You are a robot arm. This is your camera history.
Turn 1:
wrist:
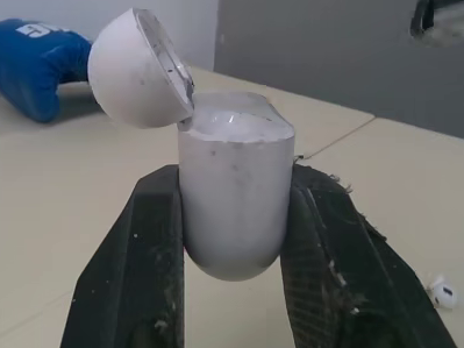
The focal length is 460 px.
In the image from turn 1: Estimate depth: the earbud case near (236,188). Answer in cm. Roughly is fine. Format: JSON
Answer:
{"result_cm": 8}
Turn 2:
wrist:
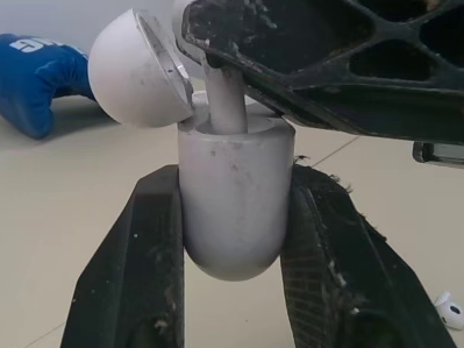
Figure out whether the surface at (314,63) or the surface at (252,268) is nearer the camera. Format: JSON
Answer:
{"result": "surface at (314,63)"}
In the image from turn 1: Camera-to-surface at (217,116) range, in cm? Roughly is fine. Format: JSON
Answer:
{"result_cm": 8}
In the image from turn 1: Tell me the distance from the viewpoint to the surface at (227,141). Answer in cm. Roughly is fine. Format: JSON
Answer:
{"result_cm": 7}
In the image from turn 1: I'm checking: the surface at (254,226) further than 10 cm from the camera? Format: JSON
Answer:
{"result": false}
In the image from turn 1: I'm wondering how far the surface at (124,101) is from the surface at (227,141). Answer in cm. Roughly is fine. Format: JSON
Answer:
{"result_cm": 2}
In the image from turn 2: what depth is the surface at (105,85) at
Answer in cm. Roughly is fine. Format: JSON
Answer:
{"result_cm": 7}
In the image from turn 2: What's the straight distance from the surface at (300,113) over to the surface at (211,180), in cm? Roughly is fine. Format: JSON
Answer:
{"result_cm": 2}
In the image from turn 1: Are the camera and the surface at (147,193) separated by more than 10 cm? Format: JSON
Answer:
{"result": false}
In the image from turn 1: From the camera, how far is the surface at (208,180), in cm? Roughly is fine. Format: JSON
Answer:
{"result_cm": 8}
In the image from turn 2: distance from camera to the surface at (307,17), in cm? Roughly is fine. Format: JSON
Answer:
{"result_cm": 6}
